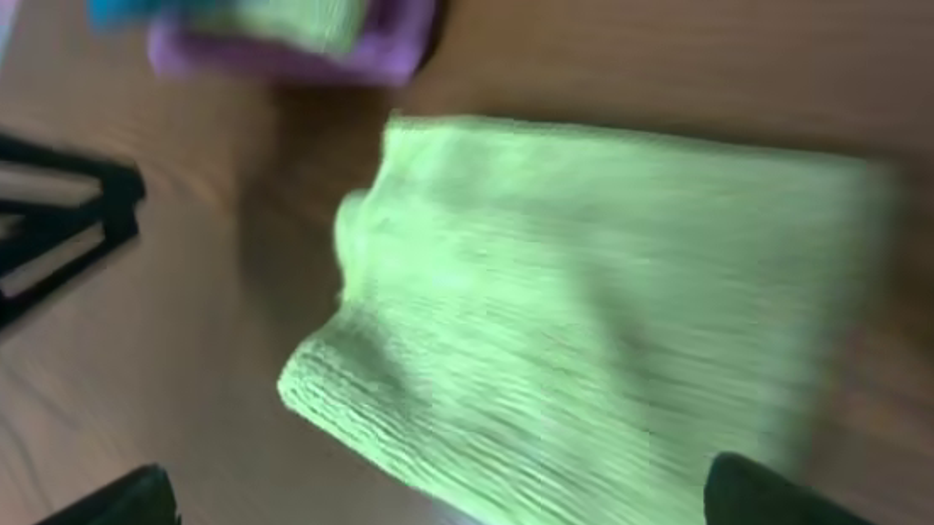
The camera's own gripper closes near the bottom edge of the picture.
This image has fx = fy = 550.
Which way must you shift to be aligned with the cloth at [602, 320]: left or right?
Easy: right.

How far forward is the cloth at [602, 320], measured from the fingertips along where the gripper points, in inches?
Looks like 3 inches.

